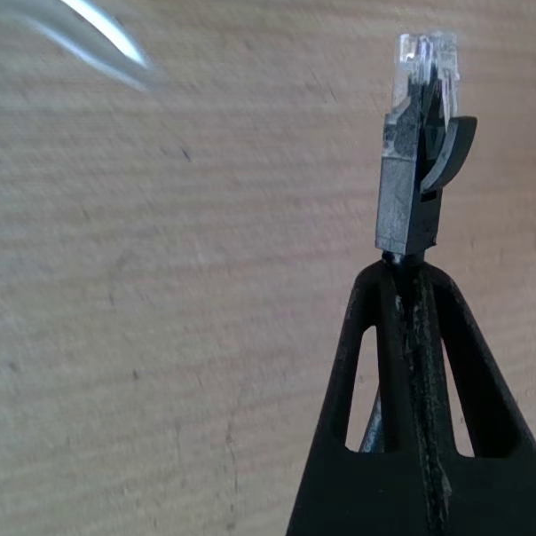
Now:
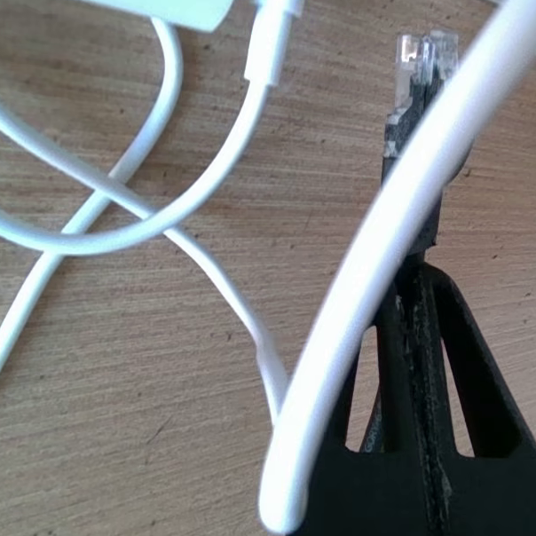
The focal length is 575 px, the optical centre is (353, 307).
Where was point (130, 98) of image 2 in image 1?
out of view
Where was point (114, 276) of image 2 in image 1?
[28, 59]
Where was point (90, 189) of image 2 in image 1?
out of view
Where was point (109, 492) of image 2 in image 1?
[73, 328]
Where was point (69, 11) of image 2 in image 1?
out of view
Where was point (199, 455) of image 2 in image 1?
[177, 299]
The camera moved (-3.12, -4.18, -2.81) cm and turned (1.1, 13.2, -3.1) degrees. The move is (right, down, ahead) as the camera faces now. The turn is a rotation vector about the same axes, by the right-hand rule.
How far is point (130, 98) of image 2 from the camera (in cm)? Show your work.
In image 1: out of view, so can't triangulate
Depth by eye ≈ 10.6 cm
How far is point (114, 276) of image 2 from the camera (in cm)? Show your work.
In image 1: (28, 59)
Lens distortion: small
Corrected for the turn = (28, 59) rotated by (-1.1, -13.2, 3.1) degrees = (-155, 5)
Shift in y = 5 − 276 = -271 px
Pixels from centre = 5 − 307 = -302 px
Depth = (focal length × move down − pixels from centre × move ahead) ÷ shift = (575 × (-4.18) − (-302) × (-2.81)) ÷ (-271) = (-2403.5 − 848.62) ÷ (-271) = -3252.12 ÷ (-271) = 12.0 cm
